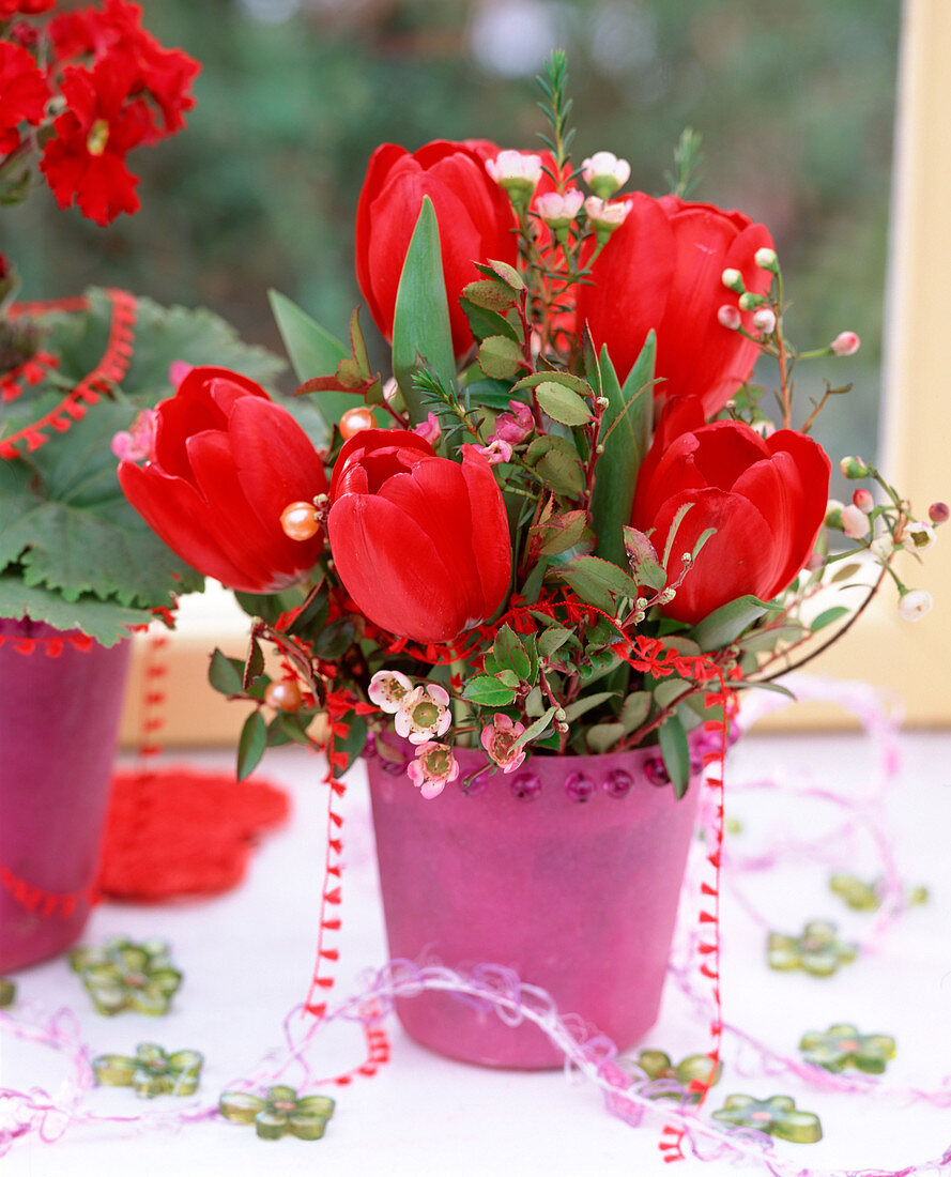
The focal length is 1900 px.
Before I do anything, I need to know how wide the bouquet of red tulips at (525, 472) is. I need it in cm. 19.2
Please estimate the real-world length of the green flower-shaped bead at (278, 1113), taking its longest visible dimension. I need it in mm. 32
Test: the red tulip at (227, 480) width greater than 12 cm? nope
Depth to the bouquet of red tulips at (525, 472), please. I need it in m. 0.514
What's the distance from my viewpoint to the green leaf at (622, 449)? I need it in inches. 20.6
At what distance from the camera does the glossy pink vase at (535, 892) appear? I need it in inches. 21.8
